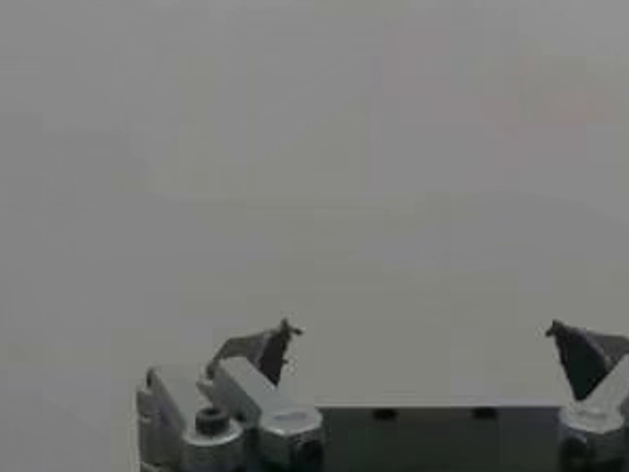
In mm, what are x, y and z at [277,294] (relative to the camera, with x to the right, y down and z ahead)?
(-34, 56, 693)

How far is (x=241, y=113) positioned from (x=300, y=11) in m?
0.116

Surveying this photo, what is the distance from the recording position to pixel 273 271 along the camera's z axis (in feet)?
2.273

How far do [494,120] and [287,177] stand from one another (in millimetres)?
209

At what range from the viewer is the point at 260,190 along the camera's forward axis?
2.270 feet

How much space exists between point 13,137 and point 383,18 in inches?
15.05

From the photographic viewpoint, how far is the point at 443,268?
0.677m

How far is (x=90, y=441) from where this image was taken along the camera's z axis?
71.5 cm

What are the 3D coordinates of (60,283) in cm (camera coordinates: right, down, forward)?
(-24.6, 4.5, 71.5)

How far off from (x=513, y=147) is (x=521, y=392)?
23.6 centimetres

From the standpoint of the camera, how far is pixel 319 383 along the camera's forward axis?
69.0cm

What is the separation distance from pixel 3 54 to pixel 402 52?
0.394 m

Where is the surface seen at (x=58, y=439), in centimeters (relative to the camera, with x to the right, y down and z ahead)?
(-24.5, 19.5, 71.8)

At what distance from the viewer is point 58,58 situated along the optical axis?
0.706 metres

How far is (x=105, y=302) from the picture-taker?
2.334 feet

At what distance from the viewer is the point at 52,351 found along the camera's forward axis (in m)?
0.718

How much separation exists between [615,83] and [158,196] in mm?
463

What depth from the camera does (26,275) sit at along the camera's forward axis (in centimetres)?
71.9
